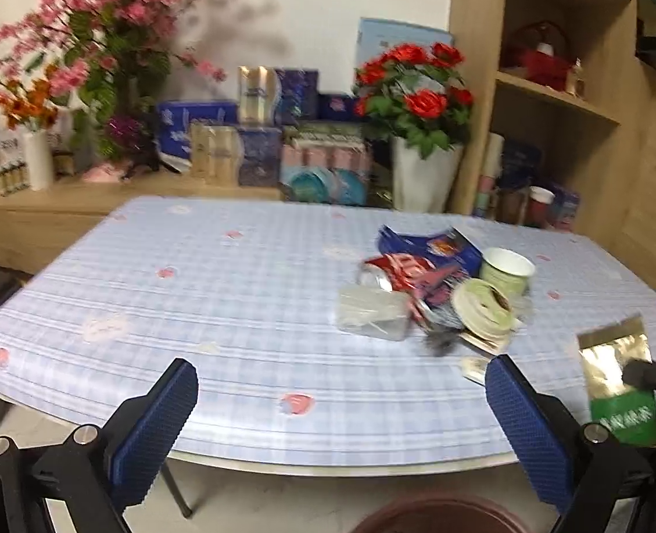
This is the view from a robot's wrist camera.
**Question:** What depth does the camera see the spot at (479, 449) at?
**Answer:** 28.2cm

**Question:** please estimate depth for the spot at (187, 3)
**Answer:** 86.6cm

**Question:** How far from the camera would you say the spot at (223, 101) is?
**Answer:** 97.8cm

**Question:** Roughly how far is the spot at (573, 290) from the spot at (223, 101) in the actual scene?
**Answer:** 104.2cm

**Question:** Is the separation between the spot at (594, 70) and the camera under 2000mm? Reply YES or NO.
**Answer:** YES

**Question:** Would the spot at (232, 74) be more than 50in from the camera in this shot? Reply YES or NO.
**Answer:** NO

